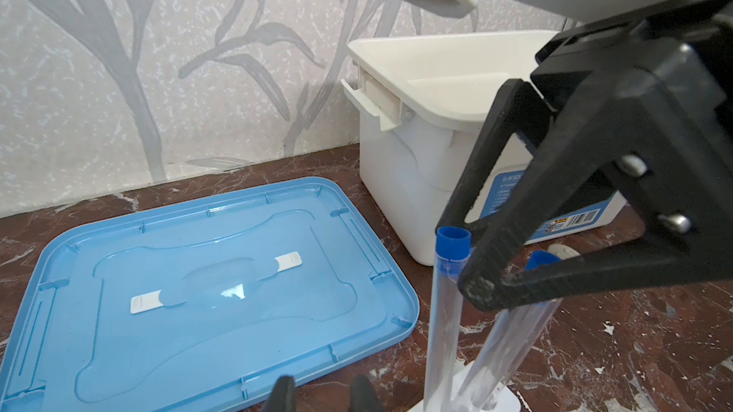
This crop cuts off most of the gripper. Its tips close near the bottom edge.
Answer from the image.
the white bin near (405, 114) left/right of gripper: right
the test tube near (453, 242) left or right of hand: right
the test tube near (453, 242) distance from lens: 16.0 centimeters
in-hand camera vertical offset from the gripper axis to the white bin near (405, 114): 1.4 centimeters up
the white bin near (405, 114) ahead of fingertips along the approach axis: 24.1 centimeters
